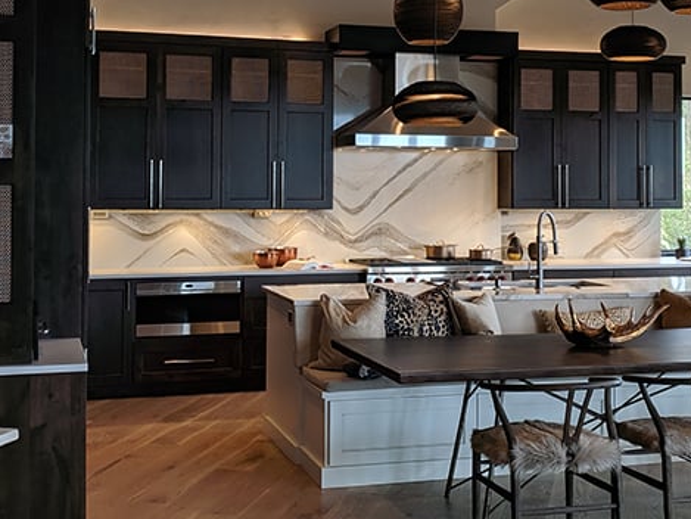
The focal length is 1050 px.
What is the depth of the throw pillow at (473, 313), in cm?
539.1
